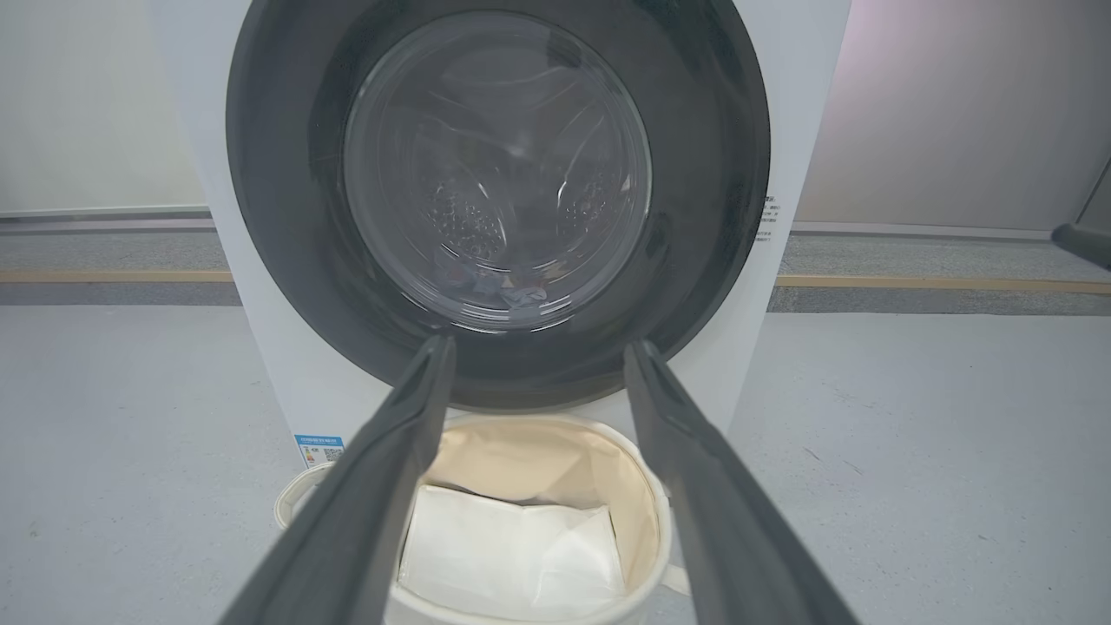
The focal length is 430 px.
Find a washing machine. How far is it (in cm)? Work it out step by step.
Location: (503, 170)
Opposite edges: (219, 232), (788, 232)
Size in the image = 788 - 219 = 569 px
Physical size ~ 59.2 cm
Distance = focal length * physical size / size in the image = 430 * 59.2 / 569 = 44.7 cm
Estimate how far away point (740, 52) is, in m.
0.33
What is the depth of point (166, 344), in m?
1.11
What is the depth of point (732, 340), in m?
0.50
